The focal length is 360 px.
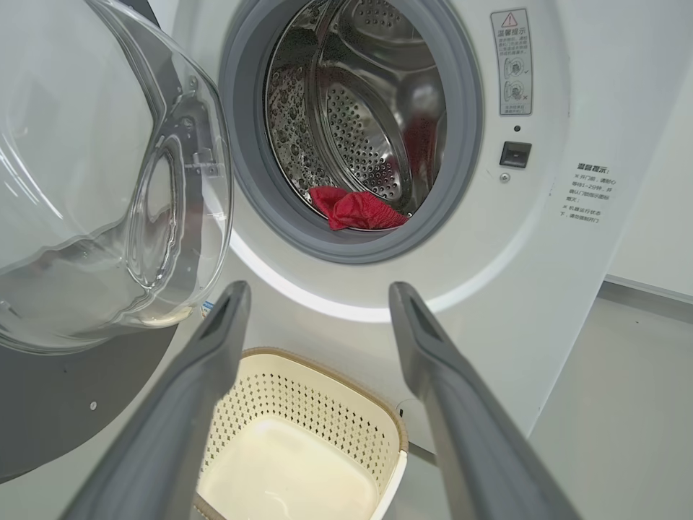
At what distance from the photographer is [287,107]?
662 mm

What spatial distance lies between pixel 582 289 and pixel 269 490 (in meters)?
0.455

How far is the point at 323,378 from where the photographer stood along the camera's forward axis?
50.2cm

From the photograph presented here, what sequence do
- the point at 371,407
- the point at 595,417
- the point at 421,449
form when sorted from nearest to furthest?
the point at 371,407 < the point at 421,449 < the point at 595,417

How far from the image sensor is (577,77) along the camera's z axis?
0.850 feet

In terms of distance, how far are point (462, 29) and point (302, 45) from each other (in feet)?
1.367

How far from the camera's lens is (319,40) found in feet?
2.129

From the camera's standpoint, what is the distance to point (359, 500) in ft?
1.555

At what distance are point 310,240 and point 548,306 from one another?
0.890ft

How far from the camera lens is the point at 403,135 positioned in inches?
28.56

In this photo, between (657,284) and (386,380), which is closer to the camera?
(386,380)

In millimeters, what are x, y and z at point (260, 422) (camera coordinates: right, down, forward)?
(-139, 263, 562)

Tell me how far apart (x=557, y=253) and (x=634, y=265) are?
69.5 cm

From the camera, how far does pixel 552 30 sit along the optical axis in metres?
0.261

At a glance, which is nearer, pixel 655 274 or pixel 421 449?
pixel 421 449

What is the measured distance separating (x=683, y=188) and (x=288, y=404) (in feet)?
2.779

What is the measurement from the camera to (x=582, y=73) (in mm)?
257

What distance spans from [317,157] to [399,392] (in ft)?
1.656

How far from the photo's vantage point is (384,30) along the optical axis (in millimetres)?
637

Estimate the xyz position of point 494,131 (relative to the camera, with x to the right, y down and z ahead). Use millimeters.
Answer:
(125, -109, 314)

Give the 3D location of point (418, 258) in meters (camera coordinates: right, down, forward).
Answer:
(0.078, -0.001, 0.406)

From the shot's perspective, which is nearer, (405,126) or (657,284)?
(405,126)

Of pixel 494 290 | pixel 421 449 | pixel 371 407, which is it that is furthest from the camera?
pixel 421 449
